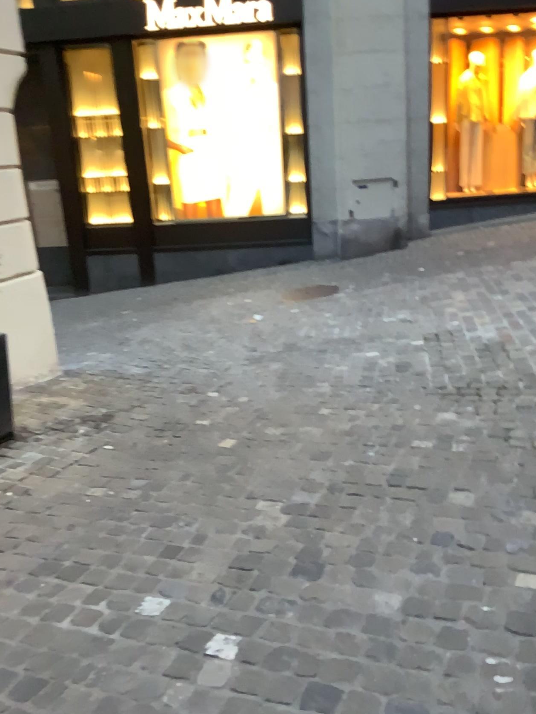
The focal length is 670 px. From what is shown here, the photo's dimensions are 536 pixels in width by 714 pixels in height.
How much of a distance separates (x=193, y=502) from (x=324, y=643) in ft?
3.59

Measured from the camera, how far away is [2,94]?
4394 mm

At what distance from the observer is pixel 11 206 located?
4.54 meters

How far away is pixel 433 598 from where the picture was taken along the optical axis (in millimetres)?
2006

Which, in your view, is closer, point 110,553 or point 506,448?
point 110,553

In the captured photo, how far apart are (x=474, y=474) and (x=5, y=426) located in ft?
8.25

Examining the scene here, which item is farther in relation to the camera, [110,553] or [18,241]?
[18,241]

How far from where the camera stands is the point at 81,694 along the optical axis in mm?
1790

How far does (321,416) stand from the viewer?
3.71 meters

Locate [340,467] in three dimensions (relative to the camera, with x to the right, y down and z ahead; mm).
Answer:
(325, 494, 3026)

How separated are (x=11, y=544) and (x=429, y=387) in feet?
7.94

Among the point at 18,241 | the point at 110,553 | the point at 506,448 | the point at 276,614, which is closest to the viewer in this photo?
the point at 276,614

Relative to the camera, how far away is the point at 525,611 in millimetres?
1895

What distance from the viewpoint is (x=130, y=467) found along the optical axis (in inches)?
131

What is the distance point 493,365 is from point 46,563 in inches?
118

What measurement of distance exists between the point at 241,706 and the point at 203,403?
2631 millimetres

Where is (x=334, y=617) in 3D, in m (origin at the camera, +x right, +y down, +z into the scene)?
(0.19, 0.75, 1.98)

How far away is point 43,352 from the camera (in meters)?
4.47

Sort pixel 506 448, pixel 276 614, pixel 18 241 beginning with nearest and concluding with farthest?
pixel 276 614
pixel 506 448
pixel 18 241

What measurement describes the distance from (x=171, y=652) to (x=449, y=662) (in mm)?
750

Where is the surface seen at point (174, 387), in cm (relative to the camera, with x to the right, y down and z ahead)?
(-63, 21, 457)

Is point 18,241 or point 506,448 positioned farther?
point 18,241

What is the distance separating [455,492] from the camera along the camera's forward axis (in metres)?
2.64
